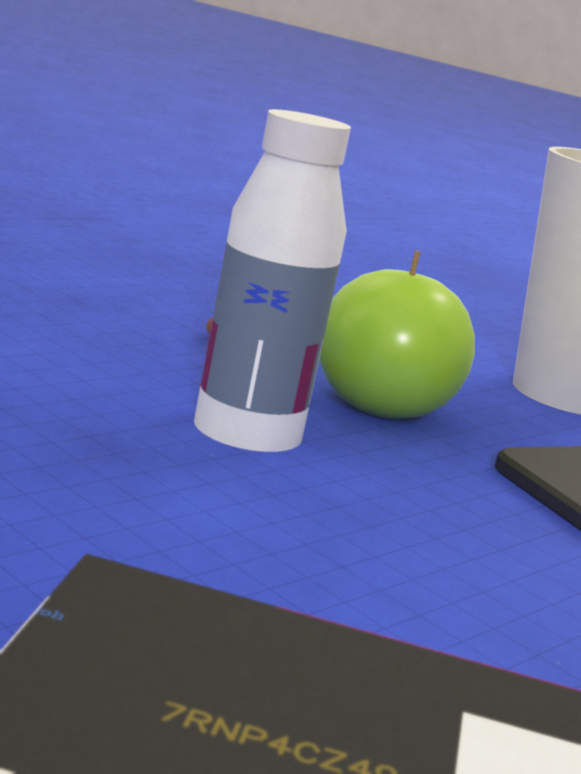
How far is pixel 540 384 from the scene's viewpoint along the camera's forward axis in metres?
0.59

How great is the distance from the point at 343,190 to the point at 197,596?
2.645 feet

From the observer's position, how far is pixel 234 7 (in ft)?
13.32

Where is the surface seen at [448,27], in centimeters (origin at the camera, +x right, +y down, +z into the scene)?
(44.6, -101.2, 347.8)

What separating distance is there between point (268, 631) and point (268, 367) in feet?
0.58

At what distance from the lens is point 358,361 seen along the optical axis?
495 millimetres

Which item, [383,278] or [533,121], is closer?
[383,278]

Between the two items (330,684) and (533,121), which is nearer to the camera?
(330,684)

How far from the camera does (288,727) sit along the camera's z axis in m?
0.25

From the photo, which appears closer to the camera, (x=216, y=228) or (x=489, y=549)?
(x=489, y=549)

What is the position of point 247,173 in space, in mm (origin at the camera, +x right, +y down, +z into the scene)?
(-36, -181, 1048)

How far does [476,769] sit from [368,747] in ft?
0.07

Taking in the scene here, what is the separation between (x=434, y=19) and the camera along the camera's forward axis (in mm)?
3510

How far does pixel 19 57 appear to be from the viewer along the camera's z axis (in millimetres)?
1534

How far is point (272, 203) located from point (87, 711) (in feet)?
0.77

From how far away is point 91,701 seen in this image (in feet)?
0.80

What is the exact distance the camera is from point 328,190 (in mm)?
438
